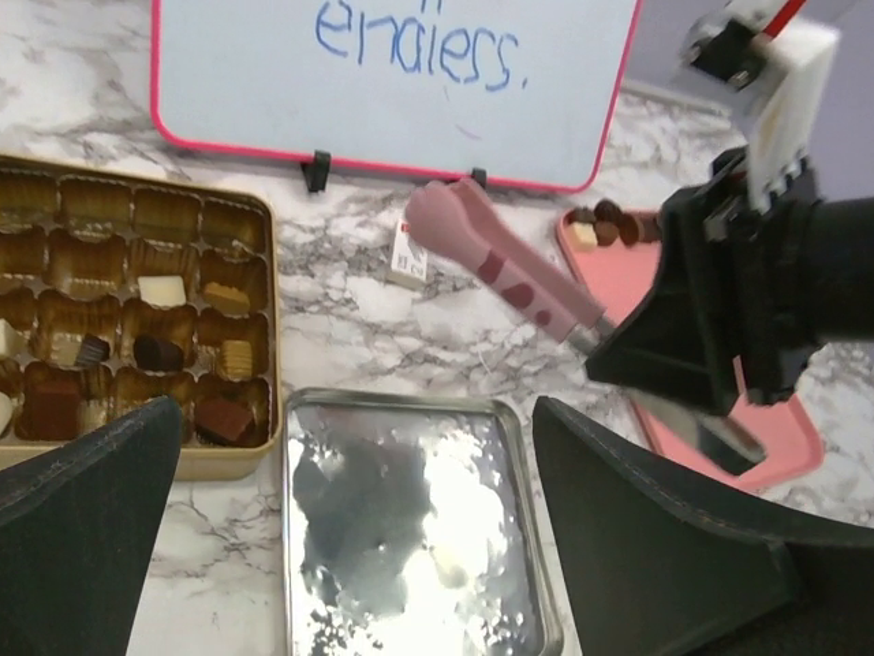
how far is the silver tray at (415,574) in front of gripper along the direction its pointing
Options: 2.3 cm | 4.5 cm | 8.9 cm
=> 4.5 cm
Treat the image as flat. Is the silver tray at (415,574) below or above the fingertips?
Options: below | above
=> below
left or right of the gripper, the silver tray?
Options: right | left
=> right
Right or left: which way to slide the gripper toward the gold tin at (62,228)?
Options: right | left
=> left
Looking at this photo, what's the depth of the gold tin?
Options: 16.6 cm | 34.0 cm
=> 34.0 cm
